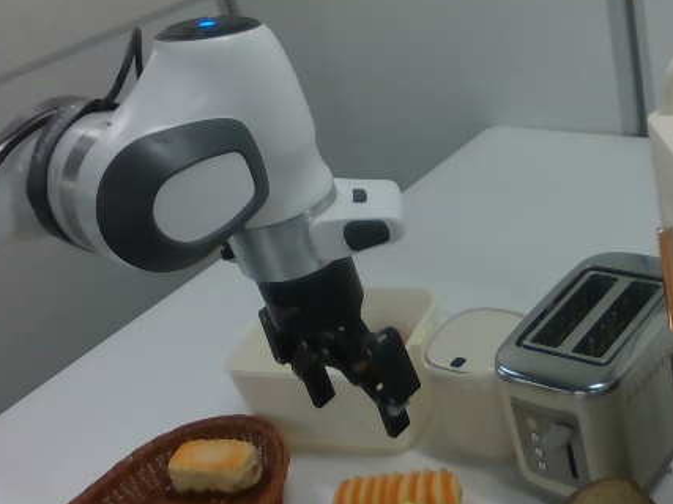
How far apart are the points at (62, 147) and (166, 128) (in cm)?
7.6
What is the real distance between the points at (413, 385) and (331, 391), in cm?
12.6
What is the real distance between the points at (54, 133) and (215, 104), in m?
0.112
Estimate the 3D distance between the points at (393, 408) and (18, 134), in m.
0.335
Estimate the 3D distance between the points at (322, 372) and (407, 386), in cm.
11.7
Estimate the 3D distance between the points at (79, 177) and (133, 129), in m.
0.044
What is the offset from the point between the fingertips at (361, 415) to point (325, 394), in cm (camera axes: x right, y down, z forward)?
-3.4, -1.5, 2.3
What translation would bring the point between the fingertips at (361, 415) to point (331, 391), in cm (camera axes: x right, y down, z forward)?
-2.9, -1.8, 2.8
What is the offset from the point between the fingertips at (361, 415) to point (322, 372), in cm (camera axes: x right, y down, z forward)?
-3.6, -3.5, 1.5
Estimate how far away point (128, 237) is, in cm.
57.8
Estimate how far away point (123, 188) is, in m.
0.567
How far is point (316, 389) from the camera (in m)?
0.830
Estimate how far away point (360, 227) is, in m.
0.682
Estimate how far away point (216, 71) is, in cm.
59.9
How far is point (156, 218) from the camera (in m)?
0.575
